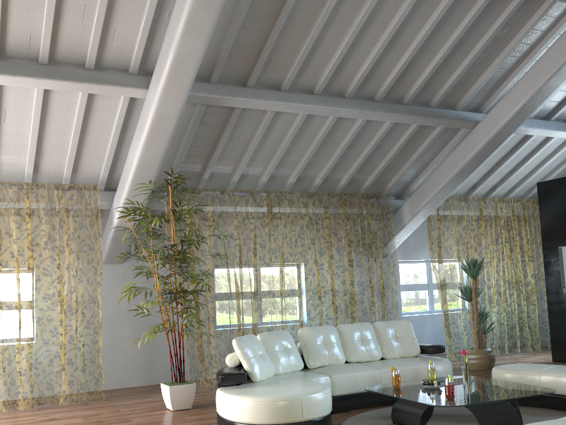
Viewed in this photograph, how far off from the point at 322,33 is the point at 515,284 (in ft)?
42.0

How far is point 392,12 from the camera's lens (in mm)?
6572

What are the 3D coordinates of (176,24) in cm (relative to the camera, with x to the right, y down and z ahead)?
(-92, -161, 538)

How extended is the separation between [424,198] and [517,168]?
6.45 feet

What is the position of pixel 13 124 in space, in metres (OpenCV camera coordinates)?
(-2.84, -0.93, 6.54)

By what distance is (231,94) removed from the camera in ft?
21.9

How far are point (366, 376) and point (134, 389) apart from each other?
135 inches

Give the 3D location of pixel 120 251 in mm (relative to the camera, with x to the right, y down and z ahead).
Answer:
(-2125, 516, 8116)

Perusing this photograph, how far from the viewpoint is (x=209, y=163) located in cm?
786

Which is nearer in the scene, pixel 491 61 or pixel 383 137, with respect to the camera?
pixel 491 61

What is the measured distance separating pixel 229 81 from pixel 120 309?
349 centimetres

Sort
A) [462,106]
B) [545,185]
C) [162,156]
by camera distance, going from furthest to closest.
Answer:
[545,185]
[462,106]
[162,156]

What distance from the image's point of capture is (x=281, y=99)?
22.9 ft

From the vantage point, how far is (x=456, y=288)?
15.5 m

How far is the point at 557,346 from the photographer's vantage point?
8941 mm

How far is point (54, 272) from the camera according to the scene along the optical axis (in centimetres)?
1332

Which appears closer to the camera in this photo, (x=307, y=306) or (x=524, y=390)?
(x=524, y=390)

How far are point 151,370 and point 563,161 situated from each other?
7.25m

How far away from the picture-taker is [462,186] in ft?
33.3

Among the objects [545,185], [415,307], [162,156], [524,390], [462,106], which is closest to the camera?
[524,390]

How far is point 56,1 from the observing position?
17.9ft

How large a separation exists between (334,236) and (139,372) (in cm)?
690
